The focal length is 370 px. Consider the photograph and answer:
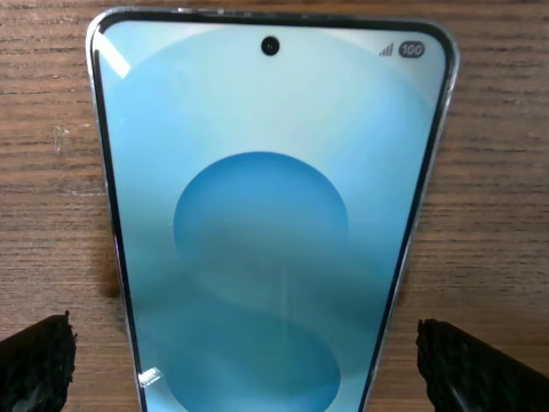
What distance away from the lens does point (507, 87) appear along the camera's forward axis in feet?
0.28

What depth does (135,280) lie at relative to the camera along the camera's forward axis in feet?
0.32

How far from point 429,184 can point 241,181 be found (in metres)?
0.05

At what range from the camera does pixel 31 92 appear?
0.08 m

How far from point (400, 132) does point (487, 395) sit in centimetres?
5.6

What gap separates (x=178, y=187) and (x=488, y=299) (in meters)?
0.10

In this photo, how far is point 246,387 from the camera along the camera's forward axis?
0.11 m

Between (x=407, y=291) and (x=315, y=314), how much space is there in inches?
1.15

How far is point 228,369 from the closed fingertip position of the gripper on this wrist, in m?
0.02

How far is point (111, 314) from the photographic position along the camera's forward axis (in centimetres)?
11.0

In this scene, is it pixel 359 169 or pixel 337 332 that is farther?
pixel 337 332

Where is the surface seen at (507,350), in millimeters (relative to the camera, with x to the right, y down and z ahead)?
(75, 46, 122)

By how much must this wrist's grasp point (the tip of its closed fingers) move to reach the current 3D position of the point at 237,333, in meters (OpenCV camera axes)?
(-0.004, 0.002, 0.010)

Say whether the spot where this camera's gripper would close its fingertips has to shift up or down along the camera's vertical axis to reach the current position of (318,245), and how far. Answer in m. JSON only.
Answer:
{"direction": "up", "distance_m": 0.024}

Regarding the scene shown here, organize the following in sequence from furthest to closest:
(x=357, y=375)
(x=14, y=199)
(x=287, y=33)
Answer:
1. (x=357, y=375)
2. (x=14, y=199)
3. (x=287, y=33)

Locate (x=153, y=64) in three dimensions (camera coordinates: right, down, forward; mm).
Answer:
(-24, -29, 73)

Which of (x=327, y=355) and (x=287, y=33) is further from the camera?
(x=327, y=355)

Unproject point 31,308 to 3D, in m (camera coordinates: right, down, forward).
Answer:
(-0.074, 0.031, 0.108)

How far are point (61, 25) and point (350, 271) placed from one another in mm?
88

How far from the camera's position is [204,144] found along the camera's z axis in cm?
8.1

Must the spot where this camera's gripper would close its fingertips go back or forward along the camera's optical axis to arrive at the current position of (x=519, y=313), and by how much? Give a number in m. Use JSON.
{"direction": "forward", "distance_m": 0.021}

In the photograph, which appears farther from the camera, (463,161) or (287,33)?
(463,161)

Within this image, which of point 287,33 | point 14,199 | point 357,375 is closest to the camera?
point 287,33

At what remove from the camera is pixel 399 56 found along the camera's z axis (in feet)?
0.24

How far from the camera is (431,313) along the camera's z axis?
11.4cm

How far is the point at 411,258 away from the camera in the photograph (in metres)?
0.10
